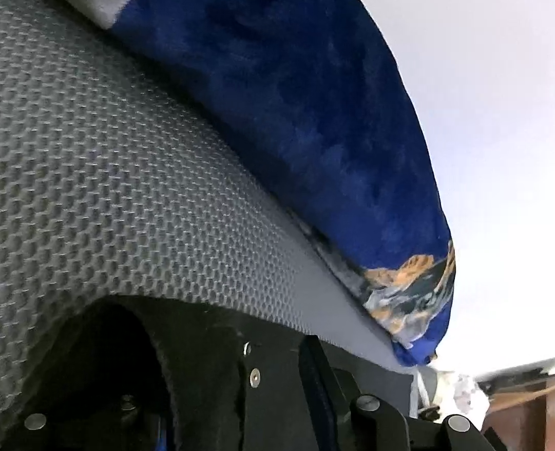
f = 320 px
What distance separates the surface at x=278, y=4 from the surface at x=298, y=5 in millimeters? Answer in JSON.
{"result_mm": 8}

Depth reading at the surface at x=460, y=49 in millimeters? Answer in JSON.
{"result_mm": 193}

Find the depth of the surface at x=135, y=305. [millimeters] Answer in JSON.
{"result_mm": 82}

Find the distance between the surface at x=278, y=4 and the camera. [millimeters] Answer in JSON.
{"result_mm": 93}

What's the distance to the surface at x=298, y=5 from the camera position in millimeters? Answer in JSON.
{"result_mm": 95}

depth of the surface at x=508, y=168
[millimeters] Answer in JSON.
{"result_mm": 283}

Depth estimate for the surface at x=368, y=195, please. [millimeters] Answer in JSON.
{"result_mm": 171}

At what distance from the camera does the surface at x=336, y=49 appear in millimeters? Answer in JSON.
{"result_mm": 111}

